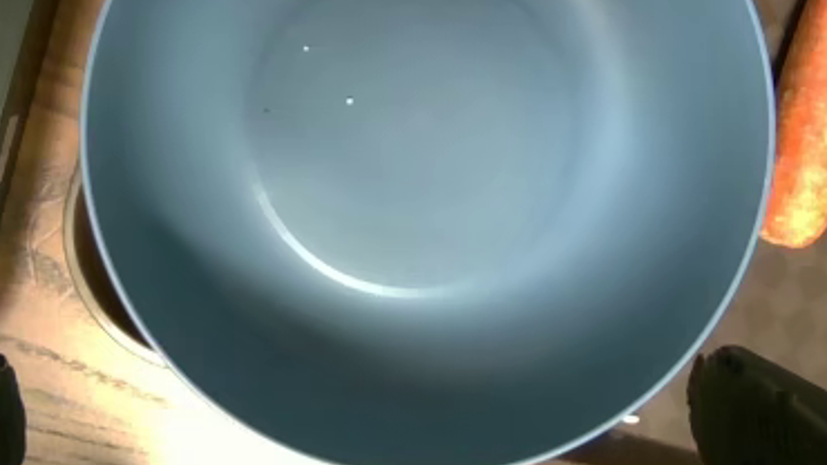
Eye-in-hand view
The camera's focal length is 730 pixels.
### Given the fingertips' 9 cm straight-line range, does the carrot lie out of range? Return JSON.
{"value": true}

### Along the camera's axes, how far is it from the carrot at [825, 68] to the large dark-blue bowl at [428, 97] in each of left/right, up/down and forward/back? I need it in cm. Use signs: + is right and up and forward. Return JSON.
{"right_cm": -13.4, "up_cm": -1.0, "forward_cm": 0.8}

